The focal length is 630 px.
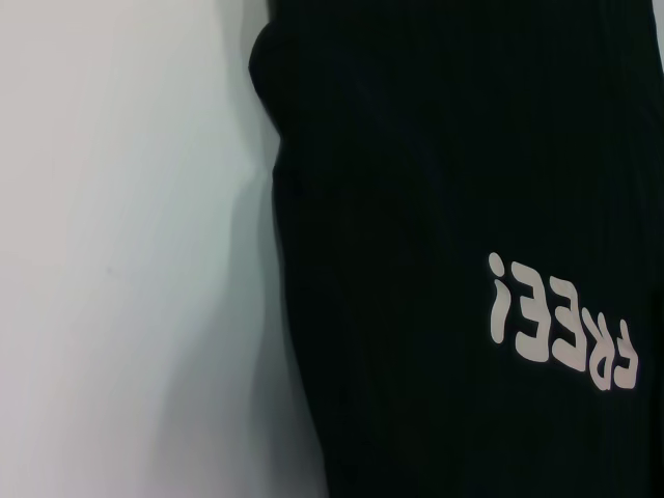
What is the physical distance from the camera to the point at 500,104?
15.21 inches

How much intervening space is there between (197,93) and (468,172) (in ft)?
0.553

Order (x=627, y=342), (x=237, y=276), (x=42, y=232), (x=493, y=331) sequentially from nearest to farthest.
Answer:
(x=42, y=232), (x=237, y=276), (x=493, y=331), (x=627, y=342)

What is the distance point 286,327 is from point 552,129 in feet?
0.949

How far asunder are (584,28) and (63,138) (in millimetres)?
473

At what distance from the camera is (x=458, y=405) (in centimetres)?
27.9

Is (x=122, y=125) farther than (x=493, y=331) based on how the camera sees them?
No

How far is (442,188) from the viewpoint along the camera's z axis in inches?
12.15

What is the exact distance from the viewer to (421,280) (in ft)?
0.898

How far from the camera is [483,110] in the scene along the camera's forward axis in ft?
1.212

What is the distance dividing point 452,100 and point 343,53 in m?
0.097

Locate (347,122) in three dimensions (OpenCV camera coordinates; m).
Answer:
(0.009, -0.052, 0.252)

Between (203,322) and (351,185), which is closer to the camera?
(203,322)

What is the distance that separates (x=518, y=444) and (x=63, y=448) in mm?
221

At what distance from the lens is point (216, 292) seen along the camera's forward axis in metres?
0.209

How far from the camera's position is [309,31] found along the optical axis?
0.844 feet

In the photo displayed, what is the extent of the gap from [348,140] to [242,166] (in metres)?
0.046

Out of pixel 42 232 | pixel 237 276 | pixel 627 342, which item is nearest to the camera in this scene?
pixel 42 232

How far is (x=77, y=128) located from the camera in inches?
7.43

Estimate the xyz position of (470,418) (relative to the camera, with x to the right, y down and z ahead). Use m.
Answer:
(0.065, 0.074, 0.285)

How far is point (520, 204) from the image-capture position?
1.232ft

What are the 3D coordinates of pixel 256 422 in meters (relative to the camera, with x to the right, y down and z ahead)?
(-0.022, 0.055, 0.207)

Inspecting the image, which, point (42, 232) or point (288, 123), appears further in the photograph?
point (288, 123)
